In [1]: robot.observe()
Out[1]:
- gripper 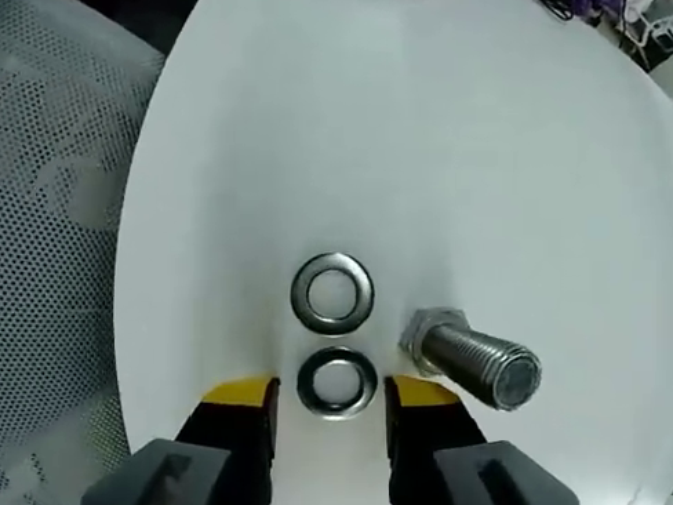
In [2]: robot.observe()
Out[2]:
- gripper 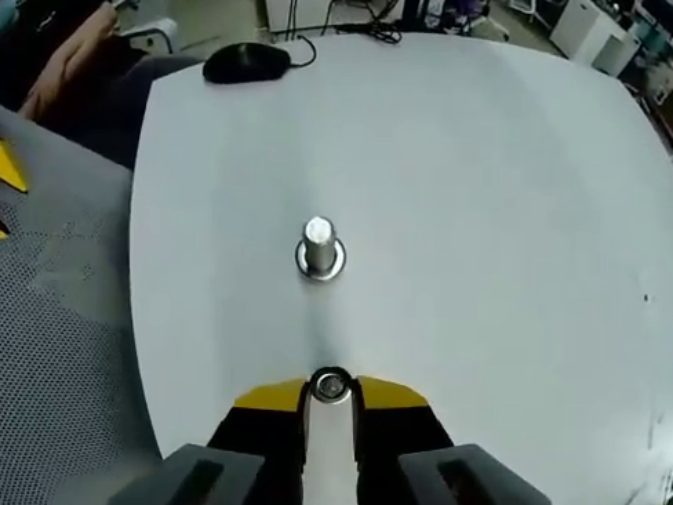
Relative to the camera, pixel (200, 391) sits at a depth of 19.0 cm.
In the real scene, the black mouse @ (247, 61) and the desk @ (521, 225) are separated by 35.3 cm, point to point.
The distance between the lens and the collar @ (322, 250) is 17.0 cm.
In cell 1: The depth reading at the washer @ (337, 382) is 12.3 cm.
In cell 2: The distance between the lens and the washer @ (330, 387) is 11.5 cm.
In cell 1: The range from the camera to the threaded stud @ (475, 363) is 7.3 cm.
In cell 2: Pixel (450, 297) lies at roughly 22.3 cm from the camera.
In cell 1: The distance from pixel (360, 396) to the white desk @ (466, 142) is 13.9 cm.
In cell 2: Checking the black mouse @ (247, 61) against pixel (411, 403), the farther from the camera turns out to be the black mouse @ (247, 61).
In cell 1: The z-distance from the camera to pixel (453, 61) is 14.5 cm.
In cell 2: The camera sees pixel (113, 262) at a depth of 22.8 cm.
